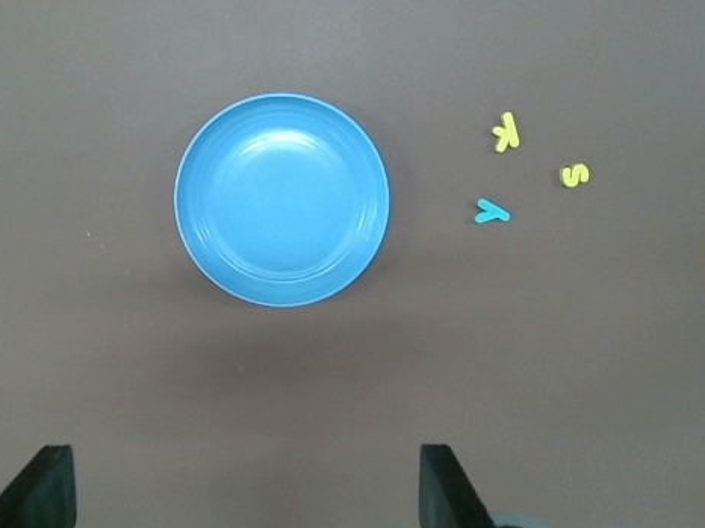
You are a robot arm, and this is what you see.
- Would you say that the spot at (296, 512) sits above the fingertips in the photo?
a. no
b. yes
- a.
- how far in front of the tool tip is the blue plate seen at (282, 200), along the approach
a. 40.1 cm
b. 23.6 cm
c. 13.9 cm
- a.
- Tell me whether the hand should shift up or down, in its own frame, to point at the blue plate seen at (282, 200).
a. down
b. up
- b.
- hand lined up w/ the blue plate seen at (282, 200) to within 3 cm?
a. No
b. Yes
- a.
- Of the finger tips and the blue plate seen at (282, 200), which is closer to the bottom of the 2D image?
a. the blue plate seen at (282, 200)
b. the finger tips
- b.
